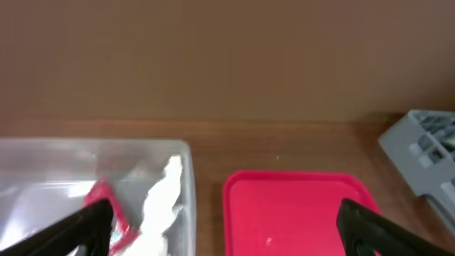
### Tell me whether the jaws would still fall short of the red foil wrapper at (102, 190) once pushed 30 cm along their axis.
No.

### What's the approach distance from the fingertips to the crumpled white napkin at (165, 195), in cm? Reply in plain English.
The forward offset of the crumpled white napkin at (165, 195) from the gripper's fingertips along the gripper's pointing direction is 20.1 cm.

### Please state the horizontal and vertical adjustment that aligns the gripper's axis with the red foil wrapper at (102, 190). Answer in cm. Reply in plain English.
The sideways and vertical offset from the gripper's axis to the red foil wrapper at (102, 190) is 18.8 cm to the left and 16.2 cm down.

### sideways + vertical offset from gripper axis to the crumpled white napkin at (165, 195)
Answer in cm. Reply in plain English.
To line the gripper up with the crumpled white napkin at (165, 195) in its own frame, it should move 9.6 cm to the left and 17.6 cm down.

